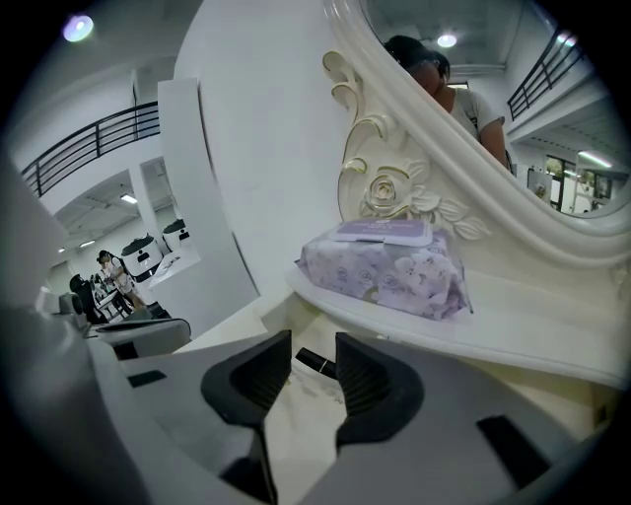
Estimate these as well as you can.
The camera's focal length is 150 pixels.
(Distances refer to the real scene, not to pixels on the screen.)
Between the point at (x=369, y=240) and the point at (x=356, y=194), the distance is 12.0 cm.
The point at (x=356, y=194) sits 21.2 cm from the camera.
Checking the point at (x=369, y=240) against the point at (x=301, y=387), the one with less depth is the point at (x=369, y=240).
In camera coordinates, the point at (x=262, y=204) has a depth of 48.5 cm.
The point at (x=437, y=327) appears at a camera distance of 10.0 cm.
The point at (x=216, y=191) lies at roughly 73.5 cm from the camera.
